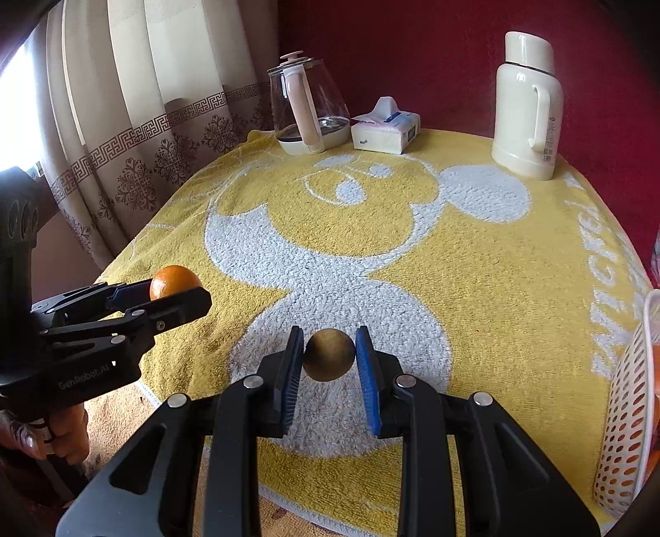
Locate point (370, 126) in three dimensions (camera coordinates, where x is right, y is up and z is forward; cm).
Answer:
(7.4, 24.4, 37.6)

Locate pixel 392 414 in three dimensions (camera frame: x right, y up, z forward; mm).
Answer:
(19, -43, 65)

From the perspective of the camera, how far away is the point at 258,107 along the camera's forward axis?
807mm

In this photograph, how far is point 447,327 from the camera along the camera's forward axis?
0.537ft

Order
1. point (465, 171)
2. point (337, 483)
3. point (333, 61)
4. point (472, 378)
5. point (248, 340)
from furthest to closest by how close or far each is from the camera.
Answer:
point (333, 61) > point (465, 171) > point (248, 340) > point (472, 378) > point (337, 483)

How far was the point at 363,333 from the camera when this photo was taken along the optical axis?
11.0 centimetres

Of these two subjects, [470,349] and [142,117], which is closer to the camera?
[470,349]

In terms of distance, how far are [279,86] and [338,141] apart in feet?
0.521

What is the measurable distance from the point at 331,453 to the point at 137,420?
0.160 m

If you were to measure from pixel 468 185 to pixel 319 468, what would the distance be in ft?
1.105

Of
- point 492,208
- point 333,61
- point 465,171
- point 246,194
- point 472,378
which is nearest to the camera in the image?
point 472,378

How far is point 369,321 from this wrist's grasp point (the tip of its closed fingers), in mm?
60

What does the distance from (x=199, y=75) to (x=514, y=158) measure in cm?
87.5

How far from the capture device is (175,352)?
0.181m

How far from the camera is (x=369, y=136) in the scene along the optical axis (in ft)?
1.274

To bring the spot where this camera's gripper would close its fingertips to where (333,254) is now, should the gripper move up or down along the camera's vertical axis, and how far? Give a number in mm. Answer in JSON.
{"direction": "up", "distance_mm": 52}

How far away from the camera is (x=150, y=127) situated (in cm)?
46.9

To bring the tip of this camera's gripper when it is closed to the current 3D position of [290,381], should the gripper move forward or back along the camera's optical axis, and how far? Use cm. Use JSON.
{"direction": "back", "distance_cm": 4.8}

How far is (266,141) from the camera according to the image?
50.5cm

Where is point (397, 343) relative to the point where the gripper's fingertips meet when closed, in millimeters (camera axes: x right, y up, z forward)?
(47, -13, 35)

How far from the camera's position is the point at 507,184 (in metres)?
0.272

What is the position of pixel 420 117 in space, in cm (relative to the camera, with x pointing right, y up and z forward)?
(33.6, 55.0, 74.2)

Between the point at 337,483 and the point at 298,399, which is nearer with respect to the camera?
the point at 337,483

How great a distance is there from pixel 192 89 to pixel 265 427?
90.5 centimetres

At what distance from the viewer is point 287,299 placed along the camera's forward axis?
0.686 ft

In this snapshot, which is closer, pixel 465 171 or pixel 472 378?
pixel 472 378

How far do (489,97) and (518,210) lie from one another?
68.8cm
